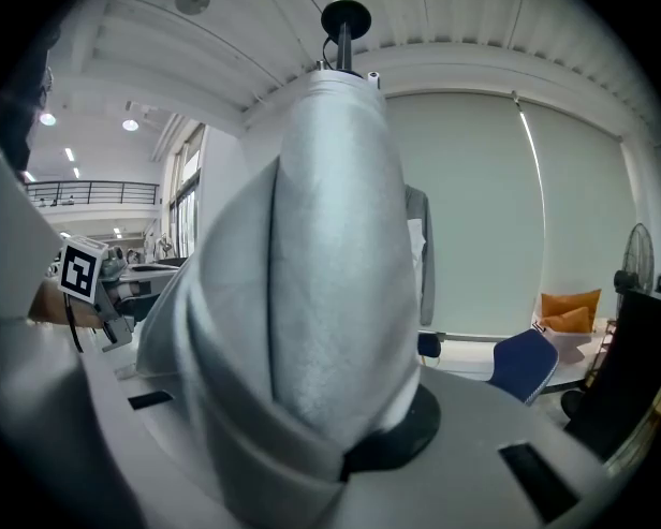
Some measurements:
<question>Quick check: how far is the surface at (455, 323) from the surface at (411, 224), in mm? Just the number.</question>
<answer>860</answer>
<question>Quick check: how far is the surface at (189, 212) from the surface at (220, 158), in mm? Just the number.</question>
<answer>1628</answer>
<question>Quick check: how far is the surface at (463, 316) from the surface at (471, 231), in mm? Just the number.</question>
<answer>613</answer>
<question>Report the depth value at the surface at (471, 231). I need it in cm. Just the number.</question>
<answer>92.2</answer>
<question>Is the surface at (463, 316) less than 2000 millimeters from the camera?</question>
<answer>yes</answer>
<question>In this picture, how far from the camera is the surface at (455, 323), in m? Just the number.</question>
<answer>1.004</answer>
